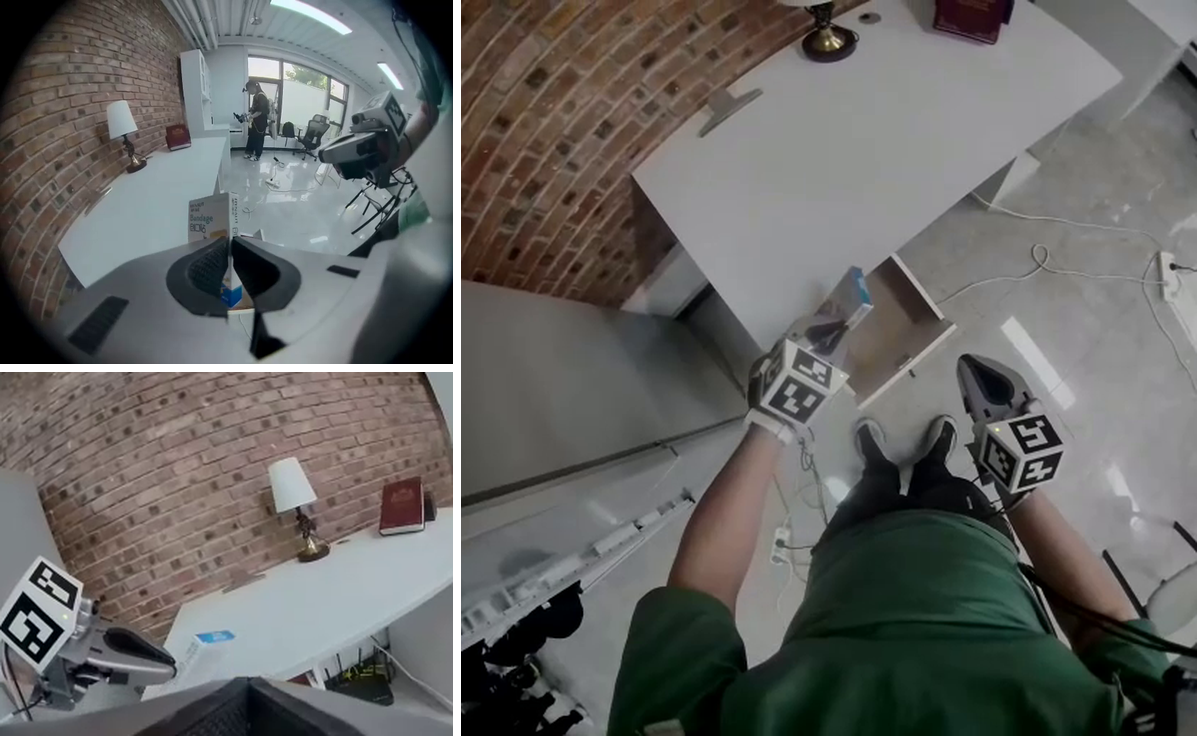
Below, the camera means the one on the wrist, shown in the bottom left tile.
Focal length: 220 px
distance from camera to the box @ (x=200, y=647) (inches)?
9.4

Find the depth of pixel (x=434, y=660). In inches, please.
22.6

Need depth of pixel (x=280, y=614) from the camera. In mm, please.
512

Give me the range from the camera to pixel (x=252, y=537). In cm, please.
90.7

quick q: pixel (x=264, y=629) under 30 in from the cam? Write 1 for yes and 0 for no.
1

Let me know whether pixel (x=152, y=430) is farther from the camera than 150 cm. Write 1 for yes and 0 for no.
0

